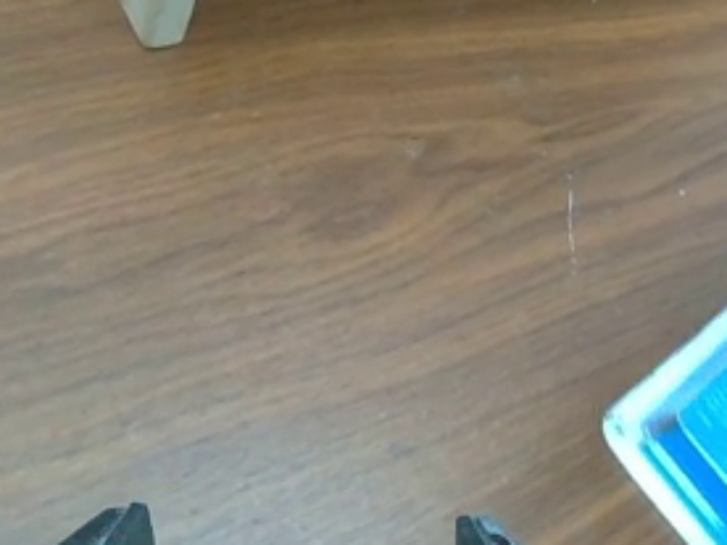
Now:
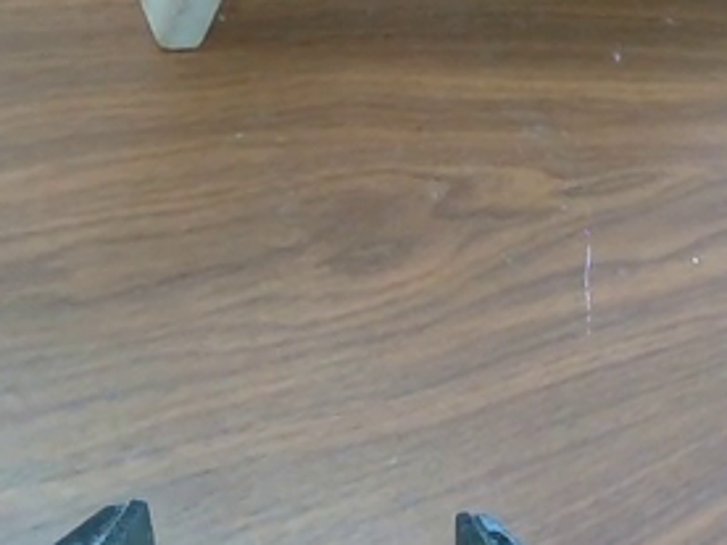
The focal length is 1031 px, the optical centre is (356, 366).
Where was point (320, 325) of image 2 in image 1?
[305, 291]
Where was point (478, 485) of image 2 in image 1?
[469, 431]
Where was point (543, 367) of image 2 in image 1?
[529, 312]
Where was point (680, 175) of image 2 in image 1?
[663, 109]
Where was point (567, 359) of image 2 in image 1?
[553, 302]
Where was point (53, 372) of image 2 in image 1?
[53, 358]
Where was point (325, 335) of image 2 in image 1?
[311, 300]
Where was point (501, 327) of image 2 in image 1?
[485, 277]
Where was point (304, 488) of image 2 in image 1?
[298, 447]
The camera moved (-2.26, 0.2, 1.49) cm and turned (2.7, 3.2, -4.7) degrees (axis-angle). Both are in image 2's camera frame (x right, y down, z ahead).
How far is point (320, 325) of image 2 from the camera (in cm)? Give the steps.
In image 1: (305, 291)
Lens distortion: small
Corrected for the turn = (305, 291) rotated by (-2.7, -3.2, 4.7) degrees = (252, 333)
Shift in x = 252 - 320 = -68 px
Pixels from centre = 252 - 356 = -104 px
Depth = (focal length × move right - pixels from centre × move ahead) / shift = (1031 × (-2.26) - (-104) × 1.49) / (-68) = (-2330.06 - (-154.96)) / (-68) = -2175.1 / (-68) = 32.0 cm
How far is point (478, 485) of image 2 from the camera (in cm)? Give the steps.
In image 1: (469, 431)
Lens distortion: small
Corrected for the turn = (469, 431) rotated by (-2.7, -3.2, 4.7) degrees = (404, 486)
Shift in x = 404 - 478 = -74 px
Pixels from centre = 404 - 356 = 48 px
Depth = (focal length × move right - pixels from centre × move ahead) / shift = (1031 × (-2.26) - 48 × 1.49) / (-74) = (-2330.06 - 71.52) / (-74) = -2401.58 / (-74) = 32.5 cm
